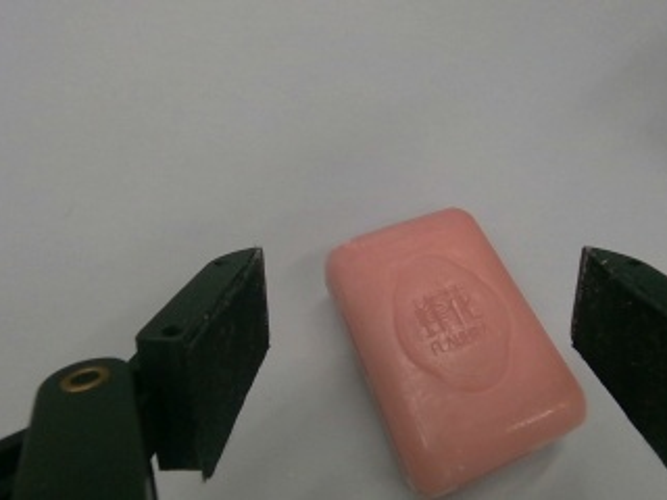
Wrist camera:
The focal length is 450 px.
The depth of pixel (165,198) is 0.190 m.
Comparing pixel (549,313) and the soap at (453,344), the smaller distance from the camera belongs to the soap at (453,344).
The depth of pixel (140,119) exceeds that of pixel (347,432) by 0.079 m.
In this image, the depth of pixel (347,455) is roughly 0.135 m.
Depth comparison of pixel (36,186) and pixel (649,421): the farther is pixel (36,186).
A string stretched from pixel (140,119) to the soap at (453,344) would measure 0.177 m.
